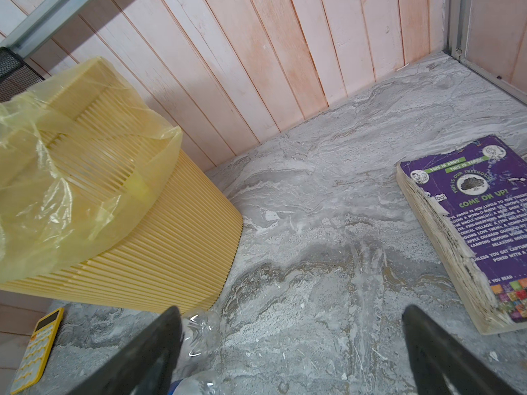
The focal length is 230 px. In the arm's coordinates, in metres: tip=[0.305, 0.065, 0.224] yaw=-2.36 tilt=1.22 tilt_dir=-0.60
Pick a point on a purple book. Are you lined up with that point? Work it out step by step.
Purple book: pixel (507, 229)
Going straight down, the gripper lands at: (380, 364)
Gap right in the picture ≈ 0.157 m
Gap up in the picture ≈ 0.097 m
Picture right, in the arm's axes = (cos(yaw), sin(yaw)) = (cos(-2.36), sin(-2.36)) = (-0.710, -0.704)
Picture up, in the arm's axes = (-sin(yaw), cos(yaw)) = (0.704, -0.710)
Move = gap right × picture right + gap up × picture up = 0.157 × (-0.710, -0.704) + 0.097 × (0.704, -0.710) = (-0.043, -0.179) m
New position = tip + move = (0.305, 0.065) + (-0.043, -0.179) = (0.262, -0.114) m
Distance to move = √((-0.043)² + (-0.179)²) = 0.184 m
Lined up (within 0.02 m)? 0.184 ≥ 0.02, so no
